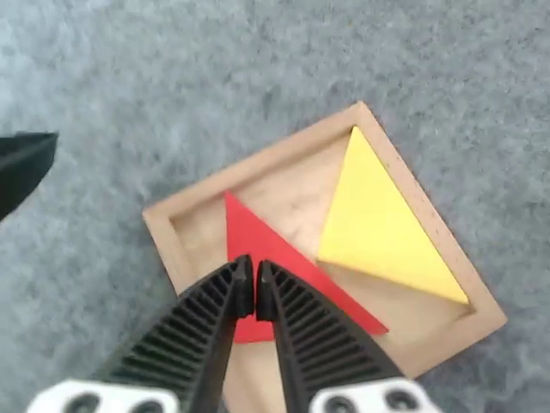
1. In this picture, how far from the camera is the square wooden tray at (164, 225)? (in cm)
about 18.4 centimeters
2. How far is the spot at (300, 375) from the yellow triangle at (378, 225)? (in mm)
about 110 millimeters
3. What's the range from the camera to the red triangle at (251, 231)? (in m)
about 0.183 meters
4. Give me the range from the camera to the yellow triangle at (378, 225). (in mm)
about 180 millimeters
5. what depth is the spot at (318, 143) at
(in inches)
about 7.7 inches
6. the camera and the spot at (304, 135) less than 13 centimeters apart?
nope
